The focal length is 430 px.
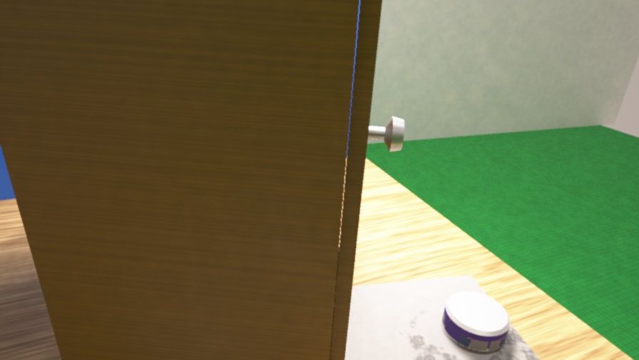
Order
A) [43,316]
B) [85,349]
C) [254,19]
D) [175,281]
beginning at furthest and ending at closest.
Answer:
[43,316] > [85,349] > [175,281] > [254,19]

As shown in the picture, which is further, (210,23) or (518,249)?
(518,249)

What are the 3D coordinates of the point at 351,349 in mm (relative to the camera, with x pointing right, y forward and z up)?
(42, 560, -221)

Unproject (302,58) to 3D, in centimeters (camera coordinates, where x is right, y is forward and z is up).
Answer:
(-1.1, 28.9, 8.1)

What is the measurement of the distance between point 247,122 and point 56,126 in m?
0.15

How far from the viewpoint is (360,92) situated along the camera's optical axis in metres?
0.30

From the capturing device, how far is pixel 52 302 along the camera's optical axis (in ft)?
1.33

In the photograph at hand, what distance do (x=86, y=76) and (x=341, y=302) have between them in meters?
0.27

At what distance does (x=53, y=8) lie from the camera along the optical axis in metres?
0.29

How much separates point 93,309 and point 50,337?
0.707ft

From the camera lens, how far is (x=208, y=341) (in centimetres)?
40.9

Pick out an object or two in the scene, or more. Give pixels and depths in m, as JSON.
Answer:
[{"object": "can", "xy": [476, 321], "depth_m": 0.569}]

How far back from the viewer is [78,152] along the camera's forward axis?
1.098 ft

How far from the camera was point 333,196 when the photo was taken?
331 mm

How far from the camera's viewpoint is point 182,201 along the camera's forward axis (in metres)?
0.34

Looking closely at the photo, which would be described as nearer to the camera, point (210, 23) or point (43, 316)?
point (210, 23)

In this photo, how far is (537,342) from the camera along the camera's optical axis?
1.930ft

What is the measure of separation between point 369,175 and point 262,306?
706 millimetres
